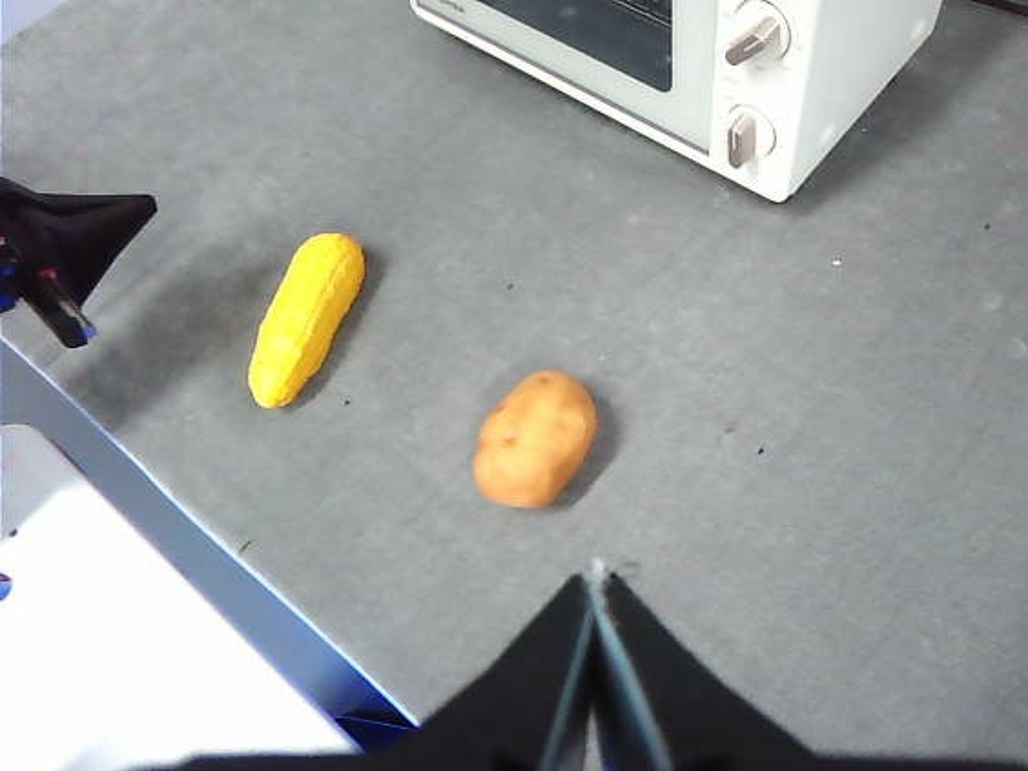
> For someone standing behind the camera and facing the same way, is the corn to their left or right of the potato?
left
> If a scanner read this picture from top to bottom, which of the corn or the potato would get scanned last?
the potato
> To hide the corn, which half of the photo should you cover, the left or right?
left
